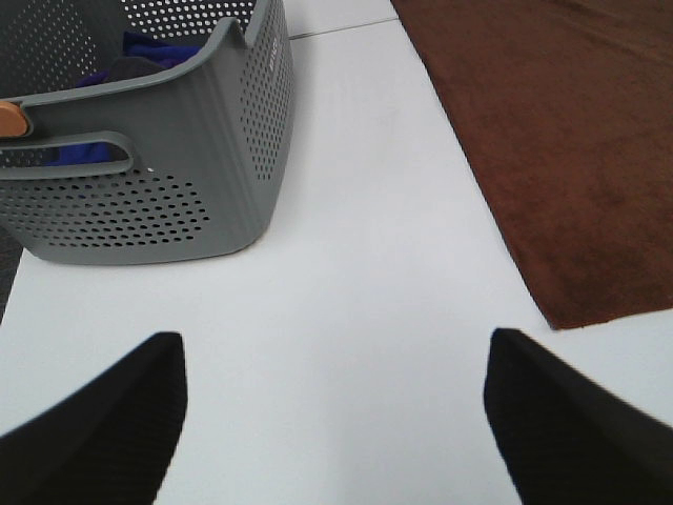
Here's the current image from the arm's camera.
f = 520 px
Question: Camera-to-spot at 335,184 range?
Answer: 51.2 centimetres

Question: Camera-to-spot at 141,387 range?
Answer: 9.4 centimetres

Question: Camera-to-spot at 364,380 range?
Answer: 37.9 centimetres

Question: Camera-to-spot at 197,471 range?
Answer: 35.2 centimetres

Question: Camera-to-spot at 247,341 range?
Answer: 41.1 centimetres

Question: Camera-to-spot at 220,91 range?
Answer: 35.5 centimetres

